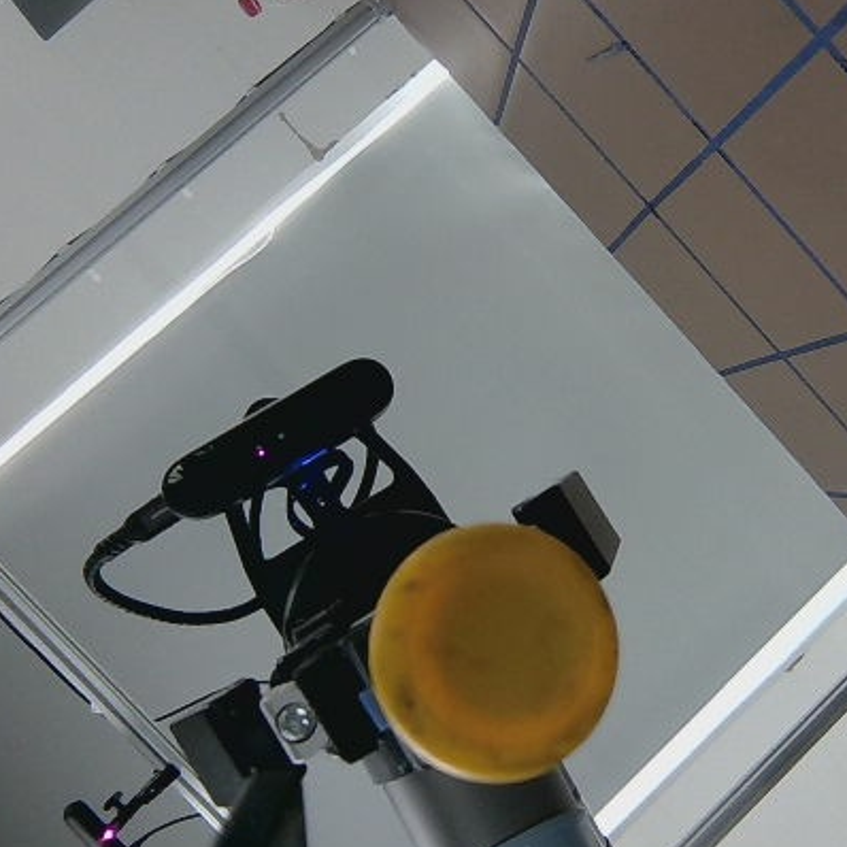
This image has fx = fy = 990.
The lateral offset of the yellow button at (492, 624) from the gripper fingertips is 17 mm left.
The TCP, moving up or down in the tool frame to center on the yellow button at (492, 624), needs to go 29 mm up.
